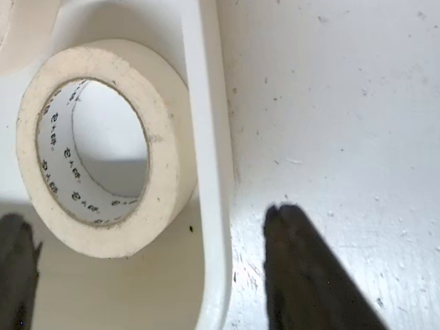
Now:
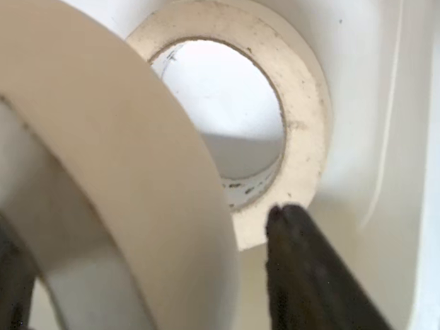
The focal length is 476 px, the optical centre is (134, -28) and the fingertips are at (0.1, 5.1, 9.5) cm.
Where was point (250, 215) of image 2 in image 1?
[130, 226]
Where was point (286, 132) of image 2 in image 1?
[149, 146]
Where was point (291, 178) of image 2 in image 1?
[157, 185]
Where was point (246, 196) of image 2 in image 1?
[126, 209]
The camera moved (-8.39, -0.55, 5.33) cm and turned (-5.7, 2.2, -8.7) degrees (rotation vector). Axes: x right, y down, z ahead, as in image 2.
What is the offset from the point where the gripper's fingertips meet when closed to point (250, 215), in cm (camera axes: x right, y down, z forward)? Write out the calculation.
In image 1: (130, 226)
Lens distortion: small
Without the rotation = (130, 226) rotated by (5.7, -2.2, 8.7) degrees = (79, 164)
Shift in x = 79 - 250 = -171 px
Pixels from centre = 79 - 134 = -55 px
Depth = (focal length * move right - pixels from centre * move ahead) / shift = (476 * (-8.39) - (-55) * 5.33) / (-171) = (-3993.64 - (-293.15)) / (-171) = -3700.49 / (-171) = 21.6 cm
Right of the camera ~ 5.2 cm
Down from the camera ~ 10.3 cm
From the fingertips = (right, down, depth) - fingertips = (5.2, 10.3, 21.6) - (0.1, 5.1, 9.5) = (5.1, 5.2, 12.1) cm
Between the fingers? no
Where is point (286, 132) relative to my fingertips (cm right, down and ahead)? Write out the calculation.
In image 1: (149, 146)
Lens distortion: small
Without the rotation = (149, 146) rotated by (5.7, -2.2, 8.7) degrees = (108, 93)
Shift in x = 108 - 286 = -178 px
Pixels from centre = 108 - 134 = -26 px
Depth = (focal length * move right - pixels from centre * move ahead) / shift = (476 * (-8.39) - (-26) * 5.33) / (-178) = (-3993.64 - (-138.58)) / (-178) = -3855.06 / (-178) = 21.7 cm
Right of the camera ~ 6.9 cm
Down from the camera ~ 6.8 cm
From the fingertips = (right, down, depth) - fingertips = (6.9, 6.8, 21.7) - (0.1, 5.1, 9.5) = (6.8, 1.7, 12.2) cm
Between the fingers? no
